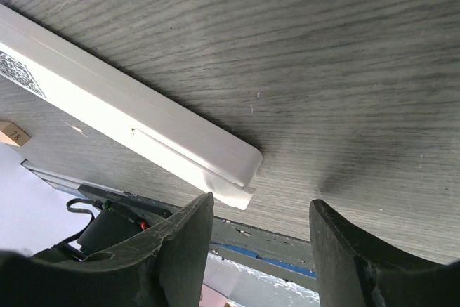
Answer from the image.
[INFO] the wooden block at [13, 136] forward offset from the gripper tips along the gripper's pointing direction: 6 in
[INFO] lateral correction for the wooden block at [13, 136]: 11 in left
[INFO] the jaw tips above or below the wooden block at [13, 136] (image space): below
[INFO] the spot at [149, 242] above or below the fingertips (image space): below
